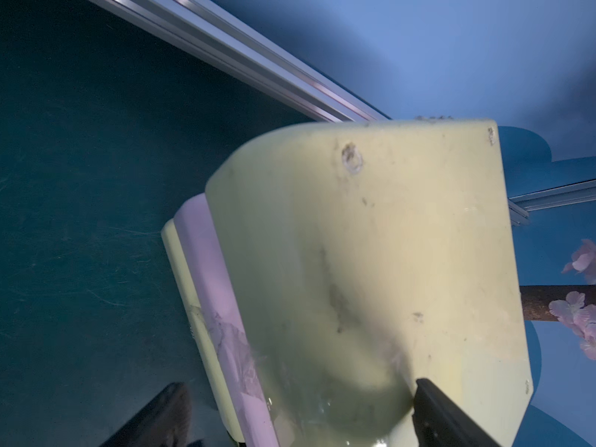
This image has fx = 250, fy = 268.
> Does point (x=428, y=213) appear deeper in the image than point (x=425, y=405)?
Yes
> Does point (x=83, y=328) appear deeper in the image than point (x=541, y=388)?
No
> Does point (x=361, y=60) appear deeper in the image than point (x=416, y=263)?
Yes
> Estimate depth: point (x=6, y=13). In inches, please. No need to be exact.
8
